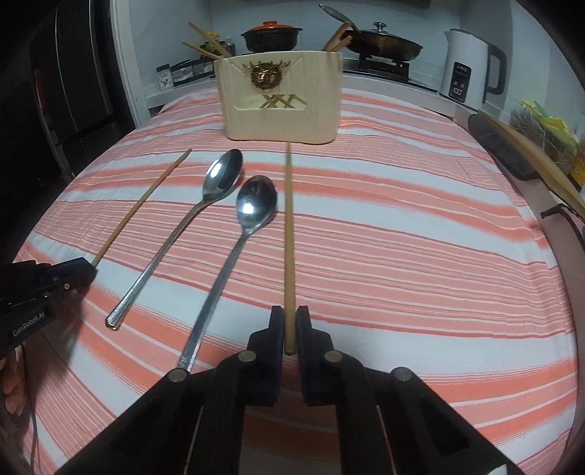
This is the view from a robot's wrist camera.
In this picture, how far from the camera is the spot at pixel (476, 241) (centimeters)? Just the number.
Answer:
15.5
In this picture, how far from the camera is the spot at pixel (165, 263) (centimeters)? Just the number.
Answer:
15.8
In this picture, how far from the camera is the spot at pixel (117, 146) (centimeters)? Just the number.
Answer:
38.2
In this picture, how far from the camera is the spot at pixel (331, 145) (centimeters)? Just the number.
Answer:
26.5
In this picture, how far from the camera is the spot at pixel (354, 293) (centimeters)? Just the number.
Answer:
13.7
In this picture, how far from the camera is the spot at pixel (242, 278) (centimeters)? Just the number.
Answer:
14.8
